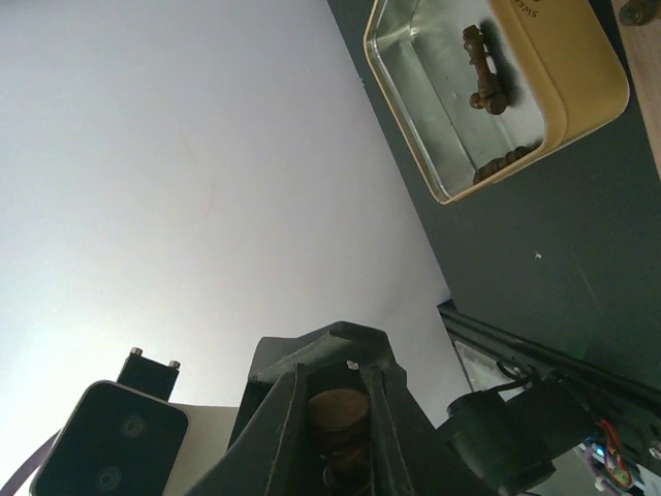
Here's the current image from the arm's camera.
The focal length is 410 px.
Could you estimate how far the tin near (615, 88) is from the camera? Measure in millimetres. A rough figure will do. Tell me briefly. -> The tin near (615, 88) sits about 225 mm away.
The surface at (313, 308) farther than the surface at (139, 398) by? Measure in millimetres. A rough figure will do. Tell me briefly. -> Roughly 519 mm.
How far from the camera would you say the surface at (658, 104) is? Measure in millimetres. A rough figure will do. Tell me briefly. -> I'd estimate 194 mm.
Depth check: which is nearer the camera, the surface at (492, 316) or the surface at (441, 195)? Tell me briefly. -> It looks like the surface at (441, 195) is nearer.
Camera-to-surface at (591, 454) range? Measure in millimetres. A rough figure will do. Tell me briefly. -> I'd say 414 mm.
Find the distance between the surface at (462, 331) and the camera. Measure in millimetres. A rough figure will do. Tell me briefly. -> 632 mm or so.
